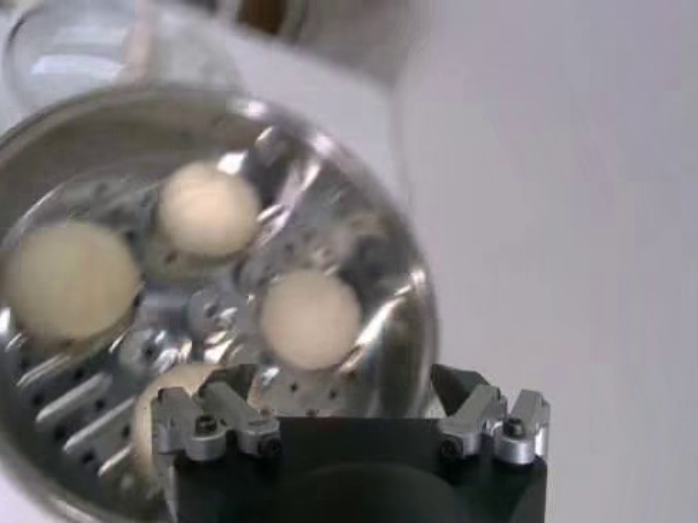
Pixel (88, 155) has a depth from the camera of 32.4 cm.
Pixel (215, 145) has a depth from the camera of 38.1 cm.
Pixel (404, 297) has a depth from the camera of 34.2 cm.
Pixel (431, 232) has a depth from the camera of 65.5 cm.
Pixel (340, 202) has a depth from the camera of 39.7 cm.
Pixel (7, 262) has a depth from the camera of 25.5 cm.
